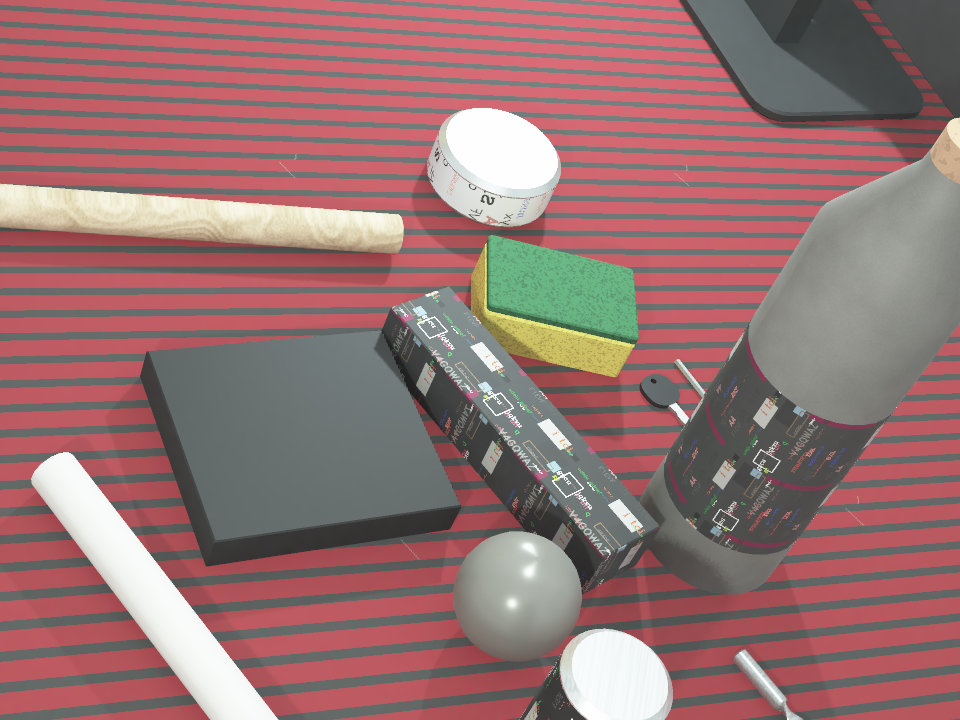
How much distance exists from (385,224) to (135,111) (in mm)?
180

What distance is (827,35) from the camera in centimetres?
141.2

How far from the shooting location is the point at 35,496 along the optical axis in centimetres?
88.9

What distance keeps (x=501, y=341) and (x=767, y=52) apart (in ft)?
1.446

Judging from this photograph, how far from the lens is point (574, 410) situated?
3.452ft

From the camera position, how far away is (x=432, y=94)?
1214 mm

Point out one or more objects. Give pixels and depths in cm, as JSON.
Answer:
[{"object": "can", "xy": [493, 167], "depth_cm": 112.5}, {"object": "box", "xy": [296, 445], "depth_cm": 93.6}]

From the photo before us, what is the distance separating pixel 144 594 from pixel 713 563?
0.320 meters

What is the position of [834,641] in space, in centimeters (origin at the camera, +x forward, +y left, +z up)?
(99.5, -20.2, -16.1)

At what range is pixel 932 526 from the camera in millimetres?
1083

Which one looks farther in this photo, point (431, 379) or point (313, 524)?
point (431, 379)

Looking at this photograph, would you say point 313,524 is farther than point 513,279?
No

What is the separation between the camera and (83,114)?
108.9 centimetres

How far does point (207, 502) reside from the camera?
2.927ft

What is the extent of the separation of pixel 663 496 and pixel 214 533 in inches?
10.14

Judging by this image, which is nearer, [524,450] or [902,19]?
[524,450]

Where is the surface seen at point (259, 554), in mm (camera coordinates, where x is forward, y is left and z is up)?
(903, 114, -101)

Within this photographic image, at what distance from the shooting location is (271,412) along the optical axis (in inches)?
37.22
